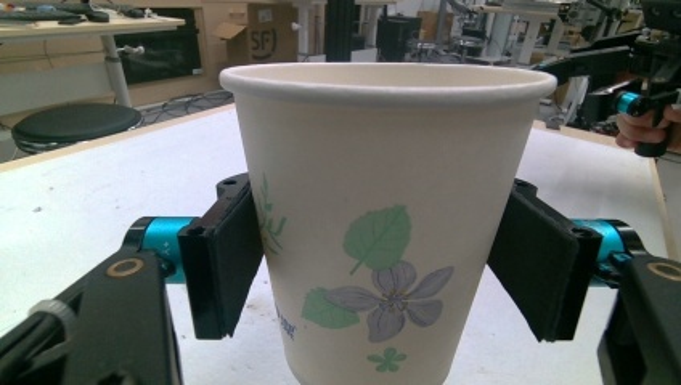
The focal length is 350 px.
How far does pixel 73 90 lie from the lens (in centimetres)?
160.7

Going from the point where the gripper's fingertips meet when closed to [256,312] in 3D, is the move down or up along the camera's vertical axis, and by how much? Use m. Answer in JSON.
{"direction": "down", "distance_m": 0.061}

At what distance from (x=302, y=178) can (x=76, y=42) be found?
2127mm

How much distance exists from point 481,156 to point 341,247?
32mm

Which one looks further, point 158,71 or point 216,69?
point 216,69

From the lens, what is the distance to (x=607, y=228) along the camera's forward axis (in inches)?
3.02

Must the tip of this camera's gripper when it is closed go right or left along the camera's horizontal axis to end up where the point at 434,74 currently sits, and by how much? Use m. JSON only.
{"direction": "right", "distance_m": 0.022}

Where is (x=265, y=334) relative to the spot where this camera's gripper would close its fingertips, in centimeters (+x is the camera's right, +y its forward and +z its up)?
(-5.0, 7.4, -6.9)

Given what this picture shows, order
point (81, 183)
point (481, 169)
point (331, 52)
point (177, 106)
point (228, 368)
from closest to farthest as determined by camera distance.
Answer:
1. point (481, 169)
2. point (228, 368)
3. point (81, 183)
4. point (331, 52)
5. point (177, 106)

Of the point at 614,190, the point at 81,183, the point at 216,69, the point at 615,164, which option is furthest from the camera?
the point at 216,69

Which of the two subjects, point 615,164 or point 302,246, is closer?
point 302,246

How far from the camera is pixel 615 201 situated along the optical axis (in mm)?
339

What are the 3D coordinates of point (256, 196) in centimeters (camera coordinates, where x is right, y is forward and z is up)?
(-2.0, 8.4, -0.1)

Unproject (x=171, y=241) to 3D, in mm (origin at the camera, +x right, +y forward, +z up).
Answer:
(-38, 78, -11)

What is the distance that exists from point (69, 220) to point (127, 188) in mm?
53

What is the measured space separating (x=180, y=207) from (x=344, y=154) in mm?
261

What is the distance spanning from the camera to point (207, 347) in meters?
0.179

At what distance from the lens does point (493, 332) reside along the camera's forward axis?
0.197 m

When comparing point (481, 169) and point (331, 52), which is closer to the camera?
point (481, 169)

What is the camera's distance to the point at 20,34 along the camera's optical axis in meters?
1.029

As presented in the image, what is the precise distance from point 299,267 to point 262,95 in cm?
3.9

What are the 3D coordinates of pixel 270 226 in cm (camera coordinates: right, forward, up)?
(-1.6, 8.2, -0.8)

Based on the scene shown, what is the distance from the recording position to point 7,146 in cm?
171.2

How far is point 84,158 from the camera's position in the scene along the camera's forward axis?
35.0 centimetres

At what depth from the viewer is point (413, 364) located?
9.0 centimetres

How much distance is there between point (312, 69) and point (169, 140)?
0.338m

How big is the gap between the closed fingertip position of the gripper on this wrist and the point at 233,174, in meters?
0.254
